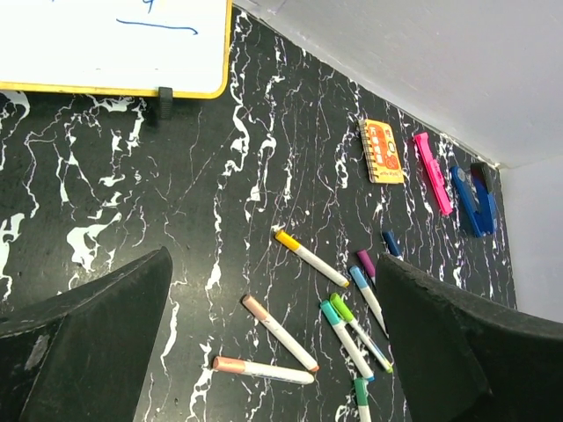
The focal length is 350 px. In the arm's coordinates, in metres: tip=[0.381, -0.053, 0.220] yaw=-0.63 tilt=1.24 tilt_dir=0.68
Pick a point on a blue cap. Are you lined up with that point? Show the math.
Blue cap: at (354, 272)
Spot straight below the gripper: (138, 285)
Offset right in the image ≈ 0.276 m
Offset up in the image ≈ 0.030 m
Image right, in the arm's axes = (cos(yaw), sin(yaw)) = (cos(-0.63), sin(-0.63)) = (0.808, -0.589)
Image up, in the arm's axes = (-sin(yaw), cos(yaw)) = (0.589, 0.808)
Move = offset right · image right + offset up · image up = 0.276 · (0.808, -0.589) + 0.030 · (0.589, 0.808) = (0.241, -0.138) m
Goal = tip + move = (0.381, -0.053) + (0.241, -0.138) = (0.622, -0.191) m
Distance to move = √(0.241² + (-0.138)²) = 0.278 m
Lined up (within 0.02 m)? 0.278 ≥ 0.02, so no
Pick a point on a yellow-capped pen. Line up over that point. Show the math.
Yellow-capped pen: at (282, 236)
Spot straight below the gripper: (138, 285)
Offset right in the image ≈ 0.156 m
Offset up in the image ≈ 0.063 m
Image right, in the arm's axes = (cos(yaw), sin(yaw)) = (cos(-0.63), sin(-0.63)) = (0.808, -0.589)
Image up, in the arm's axes = (-sin(yaw), cos(yaw)) = (0.589, 0.808)
Move = offset right · image right + offset up · image up = 0.156 · (0.808, -0.589) + 0.063 · (0.589, 0.808) = (0.163, -0.041) m
Goal = tip + move = (0.381, -0.053) + (0.163, -0.041) = (0.544, -0.094) m
Distance to move = √(0.163² + (-0.041)²) = 0.168 m
Already lined up (within 0.02 m)? 0.168 ≥ 0.02, so no
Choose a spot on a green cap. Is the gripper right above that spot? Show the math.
Green cap: at (337, 302)
Spot straight below the gripper: (138, 285)
Offset right in the image ≈ 0.239 m
Offset up in the image ≈ -0.011 m
Image right, in the arm's axes = (cos(yaw), sin(yaw)) = (cos(-0.63), sin(-0.63)) = (0.808, -0.589)
Image up, in the arm's axes = (-sin(yaw), cos(yaw)) = (0.589, 0.808)
Move = offset right · image right + offset up · image up = 0.239 · (0.808, -0.589) + (-0.011) · (0.589, 0.808) = (0.187, -0.150) m
Goal = tip + move = (0.381, -0.053) + (0.187, -0.150) = (0.568, -0.203) m
Distance to move = √(0.187² + (-0.150)²) = 0.240 m
Lined up (within 0.02 m)? 0.240 ≥ 0.02, so no
